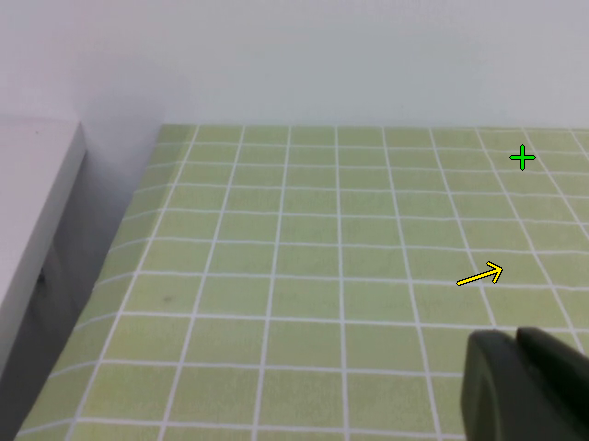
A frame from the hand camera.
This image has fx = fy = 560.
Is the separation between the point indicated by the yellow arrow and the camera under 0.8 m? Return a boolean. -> True
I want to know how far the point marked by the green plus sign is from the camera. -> ~0.564 m.
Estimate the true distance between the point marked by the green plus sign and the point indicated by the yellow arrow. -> ~0.188 m.
